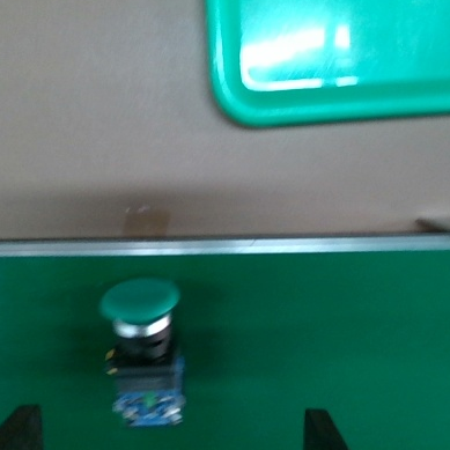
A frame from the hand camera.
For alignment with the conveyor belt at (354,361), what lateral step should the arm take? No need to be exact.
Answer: 10 cm right
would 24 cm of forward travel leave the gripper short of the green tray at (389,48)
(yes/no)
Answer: no
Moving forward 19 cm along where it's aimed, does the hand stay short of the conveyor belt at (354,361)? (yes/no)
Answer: no
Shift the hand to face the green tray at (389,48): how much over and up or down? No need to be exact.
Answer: 13 cm right; 18 cm up
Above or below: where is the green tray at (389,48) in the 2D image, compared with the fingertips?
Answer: above
